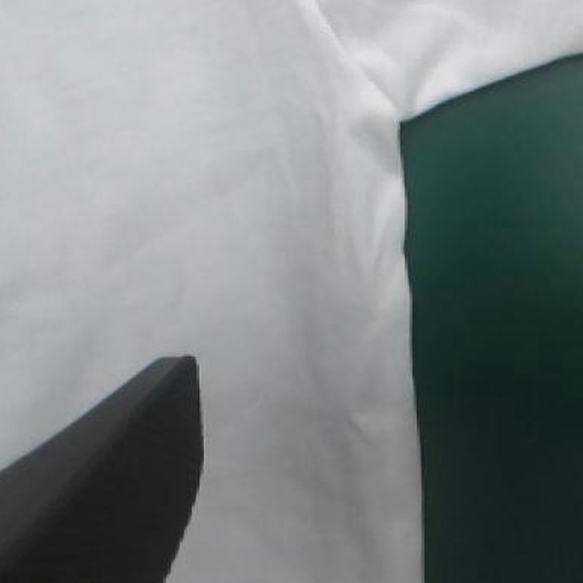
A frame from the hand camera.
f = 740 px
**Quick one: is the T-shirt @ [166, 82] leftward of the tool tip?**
Yes.

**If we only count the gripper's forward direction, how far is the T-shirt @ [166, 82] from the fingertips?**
I'd say 0.055 m.

